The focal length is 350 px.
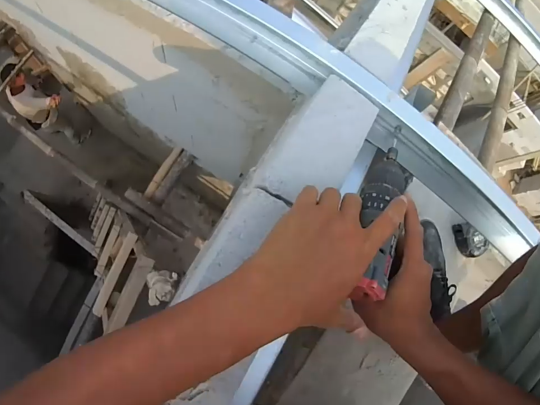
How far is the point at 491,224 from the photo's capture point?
492 millimetres

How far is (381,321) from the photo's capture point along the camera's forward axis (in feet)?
1.025

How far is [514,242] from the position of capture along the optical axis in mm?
498

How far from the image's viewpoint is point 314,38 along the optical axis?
1.304 ft

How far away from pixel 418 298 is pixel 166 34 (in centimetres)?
80.4

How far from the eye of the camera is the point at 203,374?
19.1 centimetres

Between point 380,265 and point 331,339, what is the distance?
349mm

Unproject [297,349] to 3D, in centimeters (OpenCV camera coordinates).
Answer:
(5.1, 28.2, 61.9)

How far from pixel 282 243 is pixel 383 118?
1.013ft

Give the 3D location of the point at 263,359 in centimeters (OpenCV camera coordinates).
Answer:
(-0.8, 16.4, 33.5)

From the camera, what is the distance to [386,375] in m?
0.602

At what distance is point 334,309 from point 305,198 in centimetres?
9.6

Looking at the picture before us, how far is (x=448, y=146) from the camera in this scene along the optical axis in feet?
1.352

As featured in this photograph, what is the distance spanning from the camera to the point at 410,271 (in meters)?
0.304

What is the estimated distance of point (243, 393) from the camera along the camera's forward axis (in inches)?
12.37

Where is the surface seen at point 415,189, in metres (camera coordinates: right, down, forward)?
(0.297, -0.027, 0.663)
